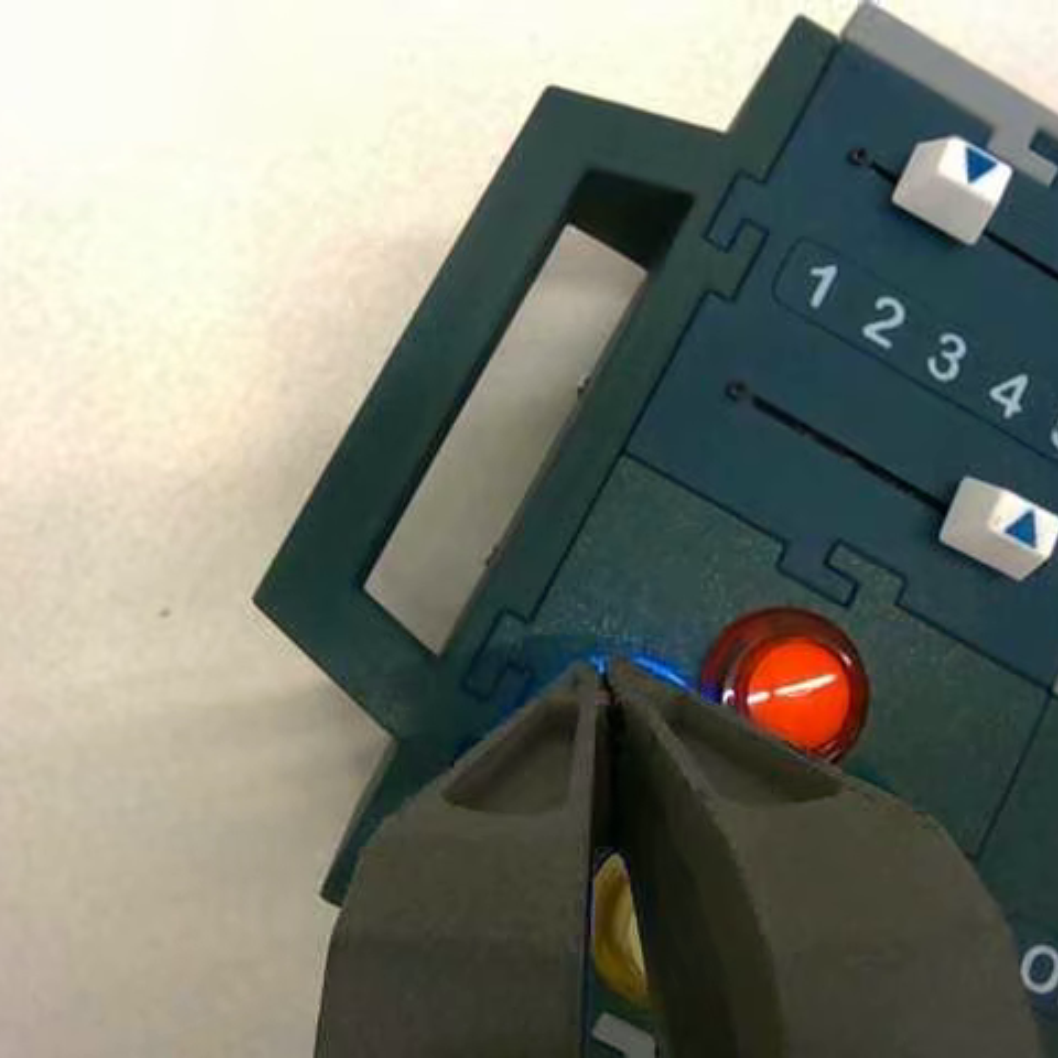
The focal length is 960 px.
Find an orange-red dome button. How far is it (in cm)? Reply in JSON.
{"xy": [781, 682], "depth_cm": 17.5}
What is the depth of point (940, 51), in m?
0.20
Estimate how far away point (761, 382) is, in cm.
18.8
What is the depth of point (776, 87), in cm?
19.3
